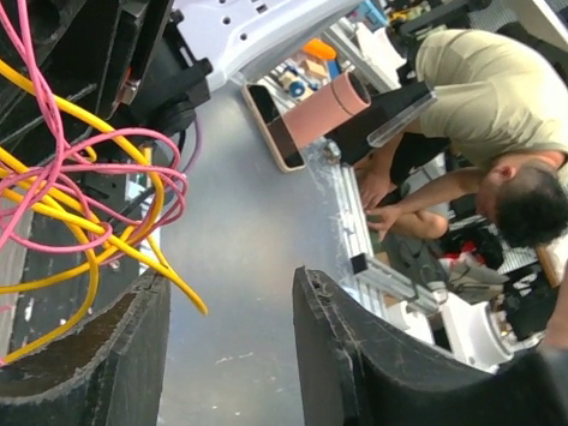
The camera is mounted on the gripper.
Of the pair the spot at (131,366) and the spot at (239,193), the one farther out is the spot at (239,193).
Looking through the camera, the spot at (288,235) is about 713 mm away.
The spot at (387,64) is at a depth of 1414 mm.
The spot at (258,205) is at a depth of 687 mm.
The spot at (426,370) lies at roughly 75 mm from the camera.
The camera sees the spot at (256,181) at a depth of 711 mm.
